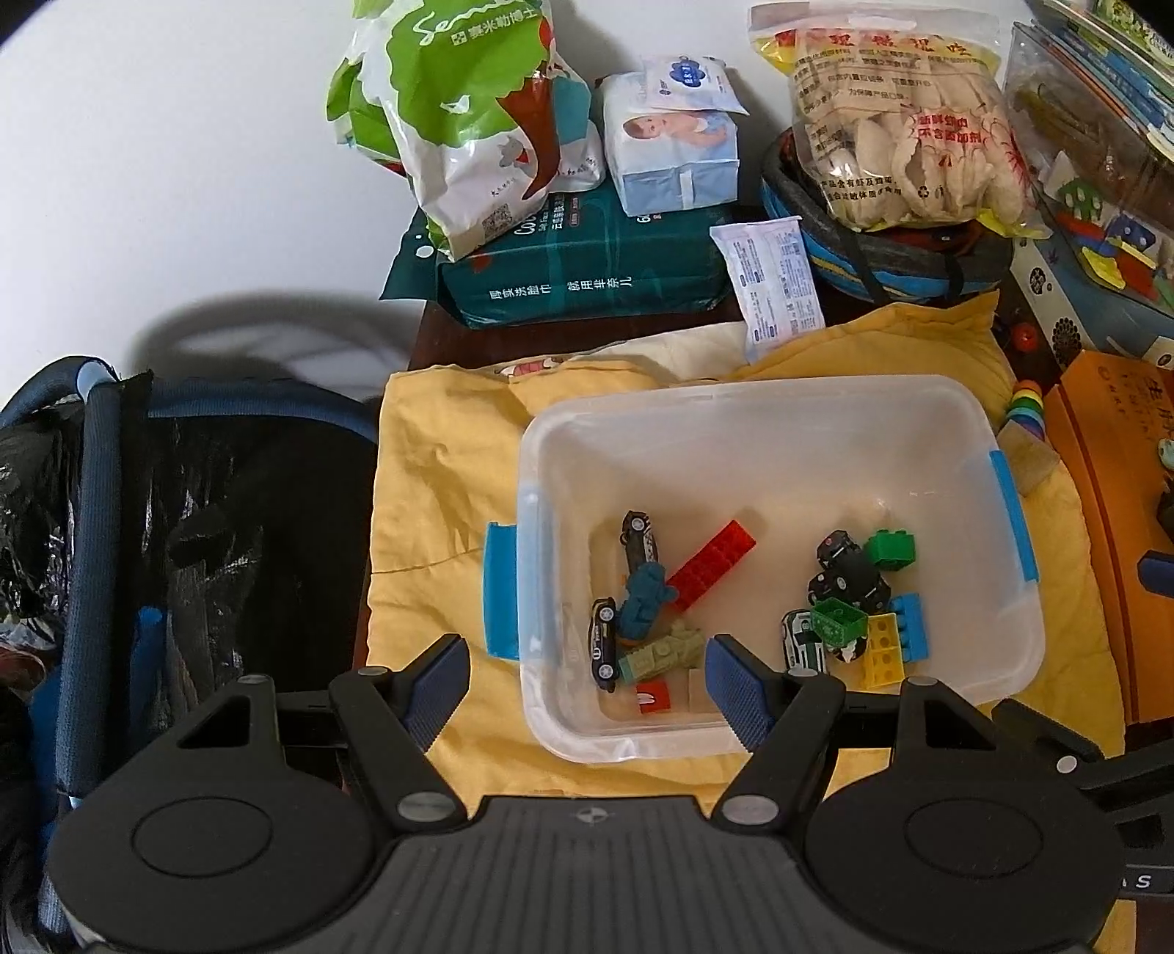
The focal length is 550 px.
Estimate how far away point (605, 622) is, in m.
0.364
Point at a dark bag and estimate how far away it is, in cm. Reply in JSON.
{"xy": [184, 551], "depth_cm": 58.4}
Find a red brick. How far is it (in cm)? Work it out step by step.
Position in the image: (714, 563)
Edge pixels: (676, 597), (746, 530)
Size in the image = sqrt((746 - 676)^2 + (597 - 530)^2) = 97 px
True size ≈ 6.9 cm
Distance = focal length * true size / size in the image = 550 * 6.9 / 97 = 39.1 cm
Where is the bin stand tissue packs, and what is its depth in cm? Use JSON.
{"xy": [588, 272], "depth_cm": 45.9}
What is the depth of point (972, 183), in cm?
30.6
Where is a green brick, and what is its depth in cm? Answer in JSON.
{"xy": [890, 549], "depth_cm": 35.2}
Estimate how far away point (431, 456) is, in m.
0.451
